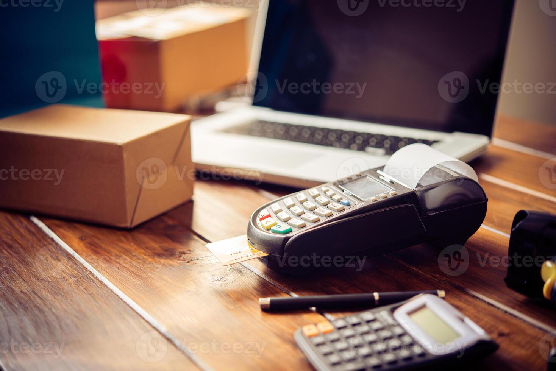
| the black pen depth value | 55.1 cm |
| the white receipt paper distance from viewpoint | 60.6 cm |
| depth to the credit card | 61.0 cm |
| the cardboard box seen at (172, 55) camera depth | 95.6 cm |
